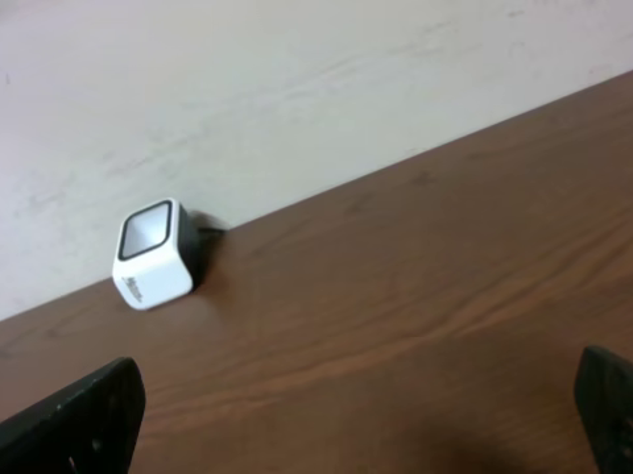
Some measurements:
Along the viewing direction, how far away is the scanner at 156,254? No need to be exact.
20 inches
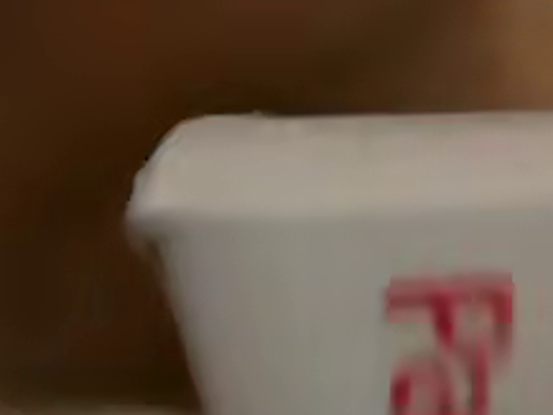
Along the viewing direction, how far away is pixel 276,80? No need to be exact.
5 inches
